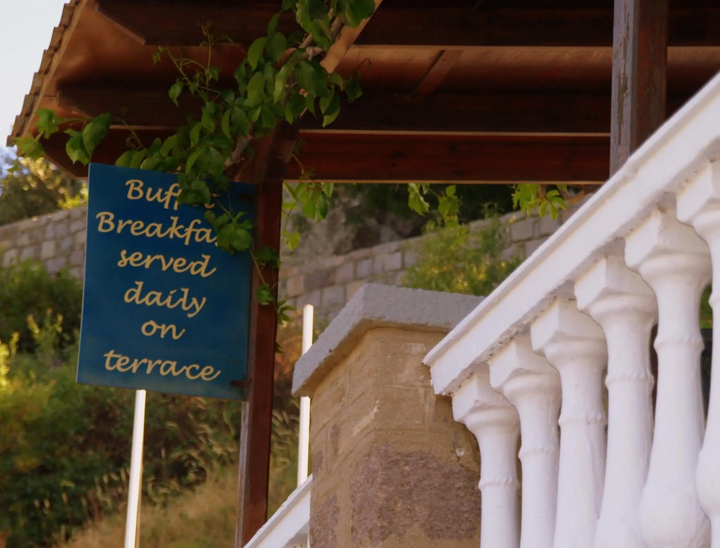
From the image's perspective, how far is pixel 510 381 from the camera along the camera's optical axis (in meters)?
3.31

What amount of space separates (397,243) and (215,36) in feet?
57.8

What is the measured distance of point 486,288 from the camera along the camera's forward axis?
71.7 feet

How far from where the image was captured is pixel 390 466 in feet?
11.9

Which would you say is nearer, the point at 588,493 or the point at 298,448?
the point at 588,493

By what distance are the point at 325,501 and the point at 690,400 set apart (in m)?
1.79

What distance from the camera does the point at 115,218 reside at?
7555 millimetres

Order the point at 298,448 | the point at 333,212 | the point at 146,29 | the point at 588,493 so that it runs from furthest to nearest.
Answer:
the point at 333,212
the point at 298,448
the point at 146,29
the point at 588,493

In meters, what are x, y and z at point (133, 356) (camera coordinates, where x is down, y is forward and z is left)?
(0.26, 7.39, 0.71)

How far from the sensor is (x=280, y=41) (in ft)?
23.5

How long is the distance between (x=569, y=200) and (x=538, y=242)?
36.9 ft

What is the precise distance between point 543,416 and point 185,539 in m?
16.1

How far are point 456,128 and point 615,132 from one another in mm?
4284

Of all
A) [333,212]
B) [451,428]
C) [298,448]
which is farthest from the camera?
[333,212]

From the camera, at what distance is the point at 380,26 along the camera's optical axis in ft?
25.4

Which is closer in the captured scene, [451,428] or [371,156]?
[451,428]

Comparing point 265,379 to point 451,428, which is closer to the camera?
point 451,428

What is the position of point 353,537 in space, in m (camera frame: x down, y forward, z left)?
(0.42, 3.71, 0.01)

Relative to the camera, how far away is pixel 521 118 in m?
9.02

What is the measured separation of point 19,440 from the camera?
22187 millimetres

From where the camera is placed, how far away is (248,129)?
758 cm

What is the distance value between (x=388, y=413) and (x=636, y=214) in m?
1.13

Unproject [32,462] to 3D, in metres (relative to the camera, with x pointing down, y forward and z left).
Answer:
(1.75, 21.83, 3.05)
